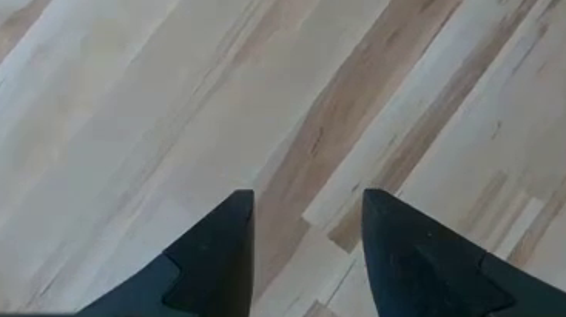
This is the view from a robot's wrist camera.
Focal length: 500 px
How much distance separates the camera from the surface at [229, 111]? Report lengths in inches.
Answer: I'd estimate 15.0 in.
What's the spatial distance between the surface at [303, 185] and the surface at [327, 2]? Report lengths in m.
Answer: 0.143 m or so.
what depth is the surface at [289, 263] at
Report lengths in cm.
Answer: I'd estimate 36.9 cm.
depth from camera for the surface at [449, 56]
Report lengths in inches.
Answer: 14.7 in.
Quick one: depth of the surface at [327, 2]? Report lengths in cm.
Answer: About 38.3 cm.
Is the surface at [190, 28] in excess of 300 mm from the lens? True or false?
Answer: True
